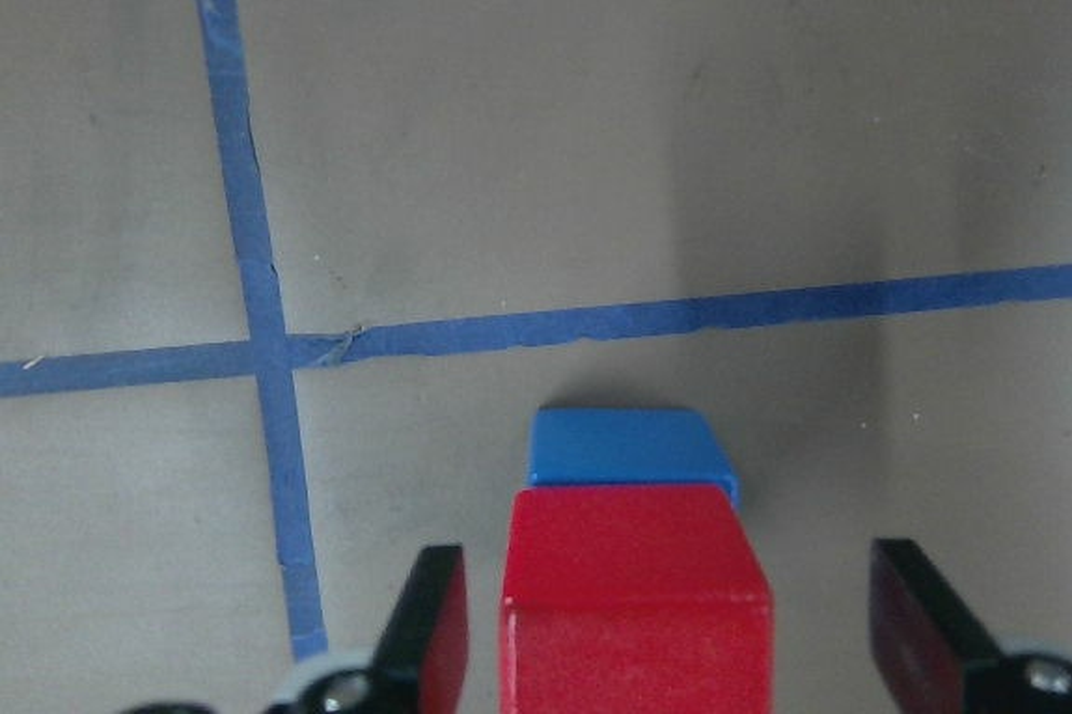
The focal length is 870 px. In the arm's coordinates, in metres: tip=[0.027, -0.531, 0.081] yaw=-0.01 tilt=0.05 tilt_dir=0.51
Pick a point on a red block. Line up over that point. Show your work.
Red block: pixel (636, 593)
Spot straight below the gripper: (664, 578)
Gap right in the picture ≈ -0.005 m
Gap up in the picture ≈ 0.000 m
Picture right, in the arm's axes = (cos(yaw), sin(yaw)) = (cos(-0.01), sin(-0.01)) = (1.000, -0.010)
Picture up, in the arm's axes = (-sin(yaw), cos(yaw)) = (0.010, 1.000)
Move = gap right × picture right + gap up × picture up = -0.005 × (1.000, -0.010) + 0.000 × (0.010, 1.000) = (-0.005, 0.000) m
New position = tip + move = (0.027, -0.531) + (-0.005, 0.000) = (0.022, -0.531) m
Length of the move = √((-0.005)² + 0.000²) = 0.005 m
Lined up before moving (within 0.02 m)? 0.005 < 0.02, so yes
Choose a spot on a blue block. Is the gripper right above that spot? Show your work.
Blue block: pixel (578, 444)
Spot straight below the gripper: (664, 578)
Gap right in the picture ≈ -0.014 m
Gap up in the picture ≈ 0.008 m
Picture right, in the arm's axes = (cos(yaw), sin(yaw)) = (cos(-0.01), sin(-0.01)) = (1.000, -0.010)
Picture up, in the arm's axes = (-sin(yaw), cos(yaw)) = (0.010, 1.000)
Move = gap right × picture right + gap up × picture up = -0.014 × (1.000, -0.010) + 0.008 × (0.010, 1.000) = (-0.014, 0.008) m
New position = tip + move = (0.027, -0.531) + (-0.014, 0.008) = (0.013, -0.523) m
Length of the move = √((-0.014)² + 0.008²) = 0.016 m
Lined up (within 0.02 m)? 0.016 < 0.02, so yes
